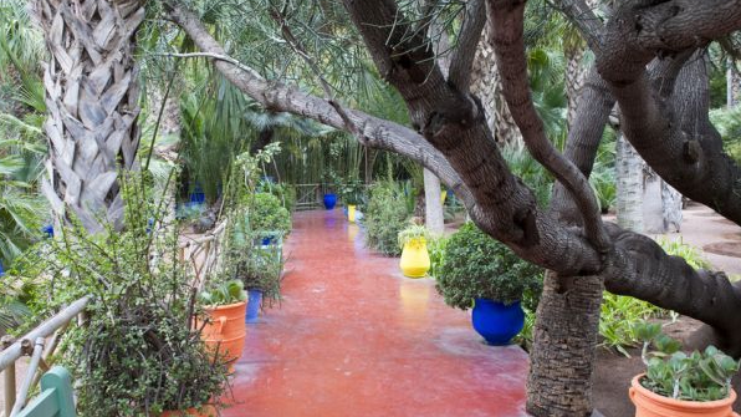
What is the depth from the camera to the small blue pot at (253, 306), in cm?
632.4
